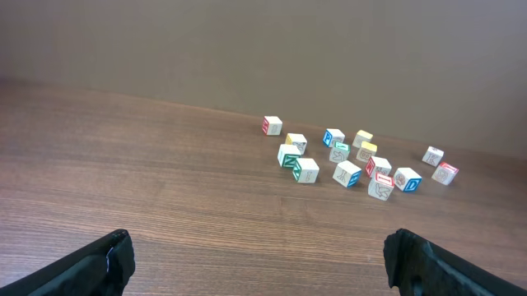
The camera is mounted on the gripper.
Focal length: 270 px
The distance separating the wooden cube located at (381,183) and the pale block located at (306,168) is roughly 12 centimeters.
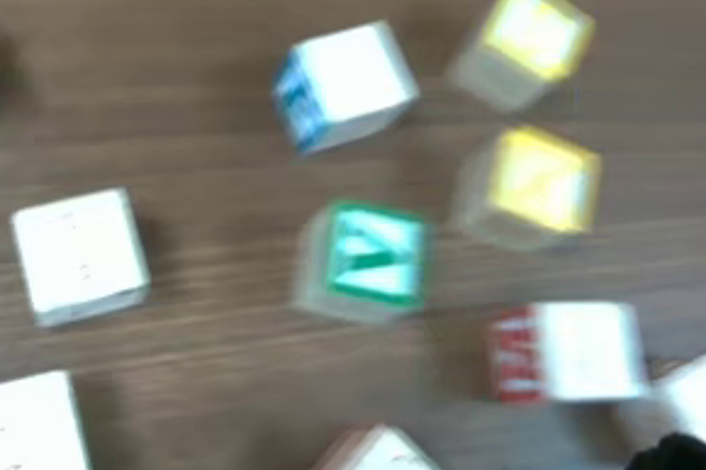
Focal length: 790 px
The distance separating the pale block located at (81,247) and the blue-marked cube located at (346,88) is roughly 10 centimeters.
